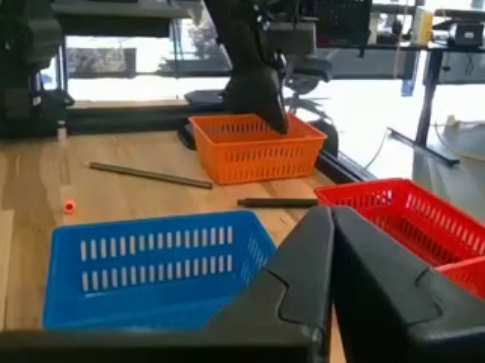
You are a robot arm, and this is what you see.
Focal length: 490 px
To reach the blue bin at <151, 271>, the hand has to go left.
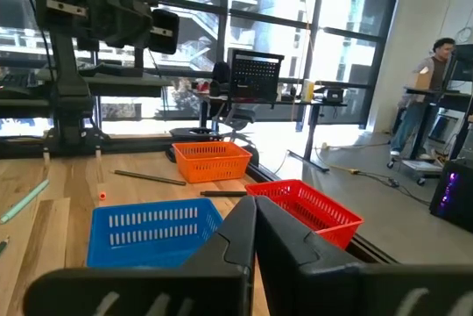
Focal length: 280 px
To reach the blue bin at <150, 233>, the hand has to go left.
